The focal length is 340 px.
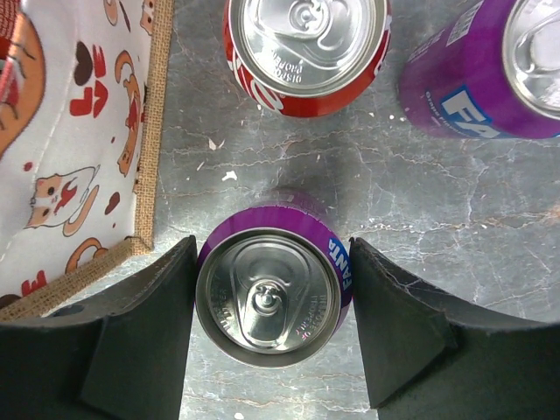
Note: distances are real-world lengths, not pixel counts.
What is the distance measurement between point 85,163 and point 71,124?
26 mm

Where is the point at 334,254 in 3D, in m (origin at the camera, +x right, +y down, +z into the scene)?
(0.021, 0.017, 0.132)

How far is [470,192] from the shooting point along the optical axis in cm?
23.6

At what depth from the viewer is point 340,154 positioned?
23.6cm

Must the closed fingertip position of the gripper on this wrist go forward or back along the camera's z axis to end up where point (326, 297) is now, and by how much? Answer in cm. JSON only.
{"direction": "back", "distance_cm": 2.1}

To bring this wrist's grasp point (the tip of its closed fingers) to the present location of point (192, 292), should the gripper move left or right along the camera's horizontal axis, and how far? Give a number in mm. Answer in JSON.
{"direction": "left", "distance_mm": 31}

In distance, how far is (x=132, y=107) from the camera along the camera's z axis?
7.61 inches

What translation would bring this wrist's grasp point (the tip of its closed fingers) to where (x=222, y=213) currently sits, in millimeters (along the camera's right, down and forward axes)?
(-40, -15, 100)

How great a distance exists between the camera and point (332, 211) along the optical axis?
9.63 inches

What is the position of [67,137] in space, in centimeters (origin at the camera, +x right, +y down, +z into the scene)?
(-8.2, -2.8, 13.1)

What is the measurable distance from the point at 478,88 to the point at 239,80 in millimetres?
91

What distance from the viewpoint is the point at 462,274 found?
0.813ft

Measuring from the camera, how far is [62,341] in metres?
0.051

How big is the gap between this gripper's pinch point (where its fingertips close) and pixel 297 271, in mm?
24

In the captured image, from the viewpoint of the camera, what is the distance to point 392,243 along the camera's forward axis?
9.71 inches

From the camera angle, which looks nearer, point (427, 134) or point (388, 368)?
point (388, 368)

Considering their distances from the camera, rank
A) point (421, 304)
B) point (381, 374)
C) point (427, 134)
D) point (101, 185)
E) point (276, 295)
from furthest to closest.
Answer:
point (427, 134)
point (101, 185)
point (276, 295)
point (381, 374)
point (421, 304)

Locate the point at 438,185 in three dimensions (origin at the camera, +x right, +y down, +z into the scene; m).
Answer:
(0.110, -0.018, 0.236)

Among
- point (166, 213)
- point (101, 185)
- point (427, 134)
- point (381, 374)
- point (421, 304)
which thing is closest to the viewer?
point (421, 304)

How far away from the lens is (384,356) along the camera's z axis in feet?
0.327

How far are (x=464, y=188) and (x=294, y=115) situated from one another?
0.160 metres

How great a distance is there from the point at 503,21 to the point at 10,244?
0.194m

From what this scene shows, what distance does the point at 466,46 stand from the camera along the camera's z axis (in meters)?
0.129

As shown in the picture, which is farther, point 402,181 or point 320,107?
point 402,181

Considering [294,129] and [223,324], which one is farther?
[294,129]

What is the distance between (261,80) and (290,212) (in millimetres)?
50

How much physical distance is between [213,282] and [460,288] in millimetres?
201
